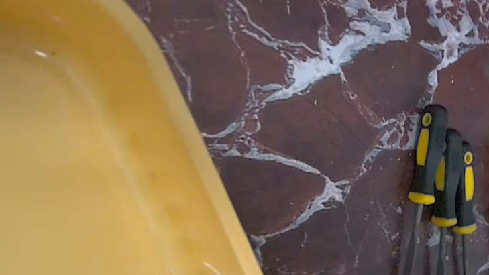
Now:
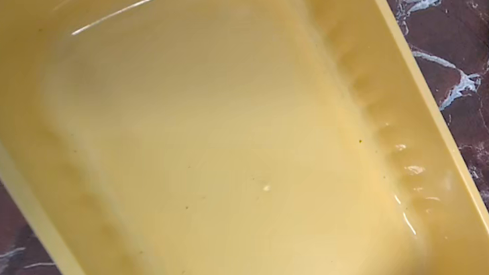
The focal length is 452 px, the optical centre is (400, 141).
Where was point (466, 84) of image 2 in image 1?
[331, 193]
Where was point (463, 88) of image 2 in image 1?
[326, 198]
